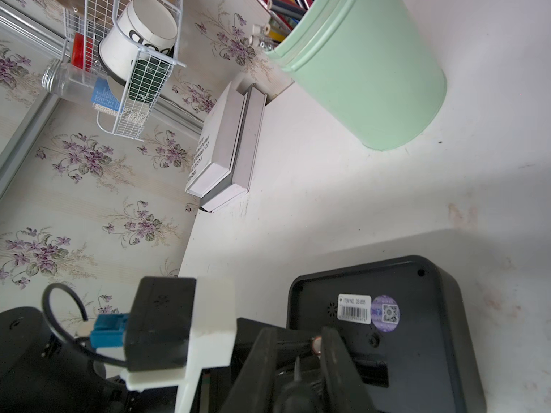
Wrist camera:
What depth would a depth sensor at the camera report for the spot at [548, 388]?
Approximately 123 mm.
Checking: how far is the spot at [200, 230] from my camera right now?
About 661 mm.
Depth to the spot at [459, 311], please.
I'd estimate 152 mm.
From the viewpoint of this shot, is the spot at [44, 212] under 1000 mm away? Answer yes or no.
Yes
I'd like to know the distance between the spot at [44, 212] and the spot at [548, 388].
Straight line: 809 mm.
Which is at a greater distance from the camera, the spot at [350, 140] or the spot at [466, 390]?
The spot at [350, 140] lies farther out.
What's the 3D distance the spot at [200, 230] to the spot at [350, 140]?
Around 475 mm, point to point.
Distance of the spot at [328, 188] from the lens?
I'd say 319 mm.
